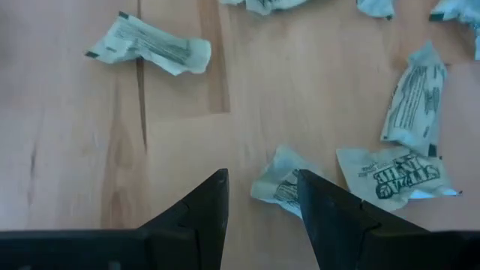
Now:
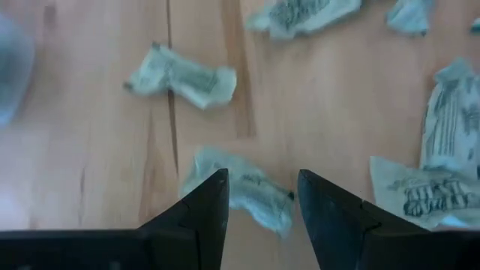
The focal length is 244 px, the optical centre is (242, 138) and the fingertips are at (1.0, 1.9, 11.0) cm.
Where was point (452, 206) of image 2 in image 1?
[416, 181]
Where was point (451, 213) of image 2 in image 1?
[417, 187]
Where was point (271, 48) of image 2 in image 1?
[247, 23]
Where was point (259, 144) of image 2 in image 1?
[232, 118]
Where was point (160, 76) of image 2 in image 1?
[128, 46]
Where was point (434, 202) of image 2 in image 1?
[401, 180]
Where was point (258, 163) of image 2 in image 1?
[231, 139]
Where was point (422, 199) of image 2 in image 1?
[390, 180]
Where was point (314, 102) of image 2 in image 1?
[289, 78]
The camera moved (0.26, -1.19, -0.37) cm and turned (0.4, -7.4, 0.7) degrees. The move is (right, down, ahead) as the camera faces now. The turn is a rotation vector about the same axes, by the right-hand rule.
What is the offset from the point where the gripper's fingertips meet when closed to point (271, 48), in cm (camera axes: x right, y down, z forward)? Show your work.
In image 1: (247, 23)
Lens distortion: small
Corrected for the turn = (247, 23) rotated by (-0.4, 7.4, -0.7) degrees = (277, 24)
Shift in y = 24 − 48 = -24 px
Pixels from centre = 24 − 138 = -114 px
Depth = (focal length × move down − pixels from centre × move ahead) / shift = (244 × (-1.19) − (-114) × (-0.37)) / (-24) = (-290.36 − 42.18) / (-24) = -332.54 / (-24) = 13.9 cm
Right of the camera = (x − centre x) × depth / focal length = (271 − 242) × 13.9 / 244 = 1.7 cm
Down from the camera = (y − centre y) × depth / focal length = (48 − 138) × 13.9 / 244 = -5.1 cm
Offset = (right, down, depth) − fingertips = (1.7, -5.1, 13.9) − (1.0, 1.9, 11.0) = (0.7, -7.0, 2.9) cm
Is that point where the fingertips would close? no
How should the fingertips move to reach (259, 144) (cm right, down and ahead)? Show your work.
In image 1: (232, 118)
Lens distortion: small
Corrected for the turn = (232, 118) rotated by (-0.4, 7.4, -0.7) degrees = (263, 120)
Shift in y = 120 − 144 = -24 px
Pixels from centre = 120 − 138 = -18 px
Depth = (focal length × move down − pixels from centre × move ahead) / shift = (244 × (-1.19) − (-18) × (-0.37)) / (-24) = (-290.36 − 6.66) / (-24) = -297.02 / (-24) = 12.4 cm
Right of the camera = (x − centre x) × depth / focal length = (259 − 242) × 12.4 / 244 = 0.9 cm
Down from the camera = (y − centre y) × depth / focal length = (144 − 138) × 12.4 / 244 = 0.3 cm
Offset = (right, down, depth) − fingertips = (0.9, 0.3, 12.4) − (1.0, 1.9, 11.0) = (-0.1, -1.6, 1.4) cm
Is that point where the fingertips would close? no
